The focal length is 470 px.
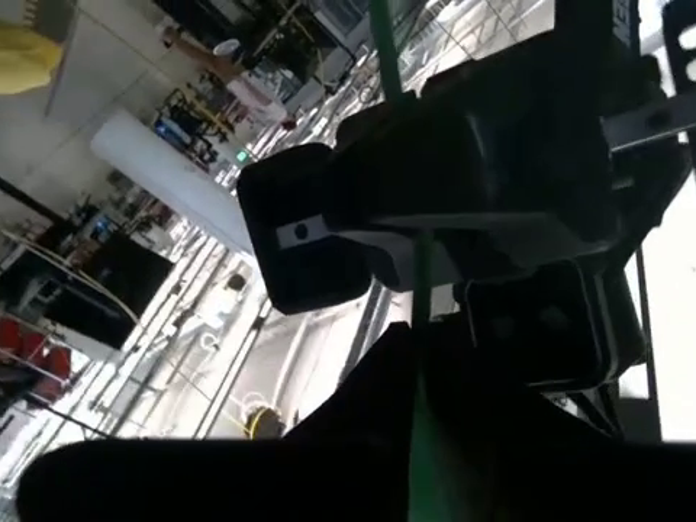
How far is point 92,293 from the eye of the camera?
259.7cm

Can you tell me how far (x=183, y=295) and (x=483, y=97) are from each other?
518.8 centimetres

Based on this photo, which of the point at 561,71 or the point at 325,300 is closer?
the point at 561,71

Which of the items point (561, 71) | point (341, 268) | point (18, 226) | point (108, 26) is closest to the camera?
point (561, 71)

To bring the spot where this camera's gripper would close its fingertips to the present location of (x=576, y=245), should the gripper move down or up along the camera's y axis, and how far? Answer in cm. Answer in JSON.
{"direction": "up", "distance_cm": 2.3}

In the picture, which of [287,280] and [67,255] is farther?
[67,255]

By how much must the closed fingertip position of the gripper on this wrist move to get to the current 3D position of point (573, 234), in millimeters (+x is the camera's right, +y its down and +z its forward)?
(42, -26, 11)

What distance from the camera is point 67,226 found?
9.380ft

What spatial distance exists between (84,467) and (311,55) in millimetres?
5213

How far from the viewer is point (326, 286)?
190 mm

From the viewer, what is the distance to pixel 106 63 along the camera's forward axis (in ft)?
13.70

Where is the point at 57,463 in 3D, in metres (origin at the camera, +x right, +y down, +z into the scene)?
(-0.022, 0.015, 0.036)

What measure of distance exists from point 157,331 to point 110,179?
162.3 cm

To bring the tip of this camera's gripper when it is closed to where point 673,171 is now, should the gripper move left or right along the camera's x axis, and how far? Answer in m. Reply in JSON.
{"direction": "right", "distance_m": 0.084}

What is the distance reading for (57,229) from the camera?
9.315 ft

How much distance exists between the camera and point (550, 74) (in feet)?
0.40

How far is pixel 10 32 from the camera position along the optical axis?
20.6 centimetres

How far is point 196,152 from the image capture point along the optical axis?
528.5cm

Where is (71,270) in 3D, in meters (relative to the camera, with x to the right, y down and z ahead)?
(-1.446, 0.050, 2.527)

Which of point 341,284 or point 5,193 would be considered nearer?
point 341,284

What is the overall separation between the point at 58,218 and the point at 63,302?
0.56 m

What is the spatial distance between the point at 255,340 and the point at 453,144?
445.4 centimetres

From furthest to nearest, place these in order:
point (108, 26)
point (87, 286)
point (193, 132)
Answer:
point (193, 132)
point (108, 26)
point (87, 286)

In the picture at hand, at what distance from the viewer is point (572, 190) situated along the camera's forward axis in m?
0.12

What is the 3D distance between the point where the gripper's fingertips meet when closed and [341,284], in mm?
84

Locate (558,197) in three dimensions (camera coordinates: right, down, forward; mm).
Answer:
(55, -16, 119)

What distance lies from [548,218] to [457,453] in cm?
6.4
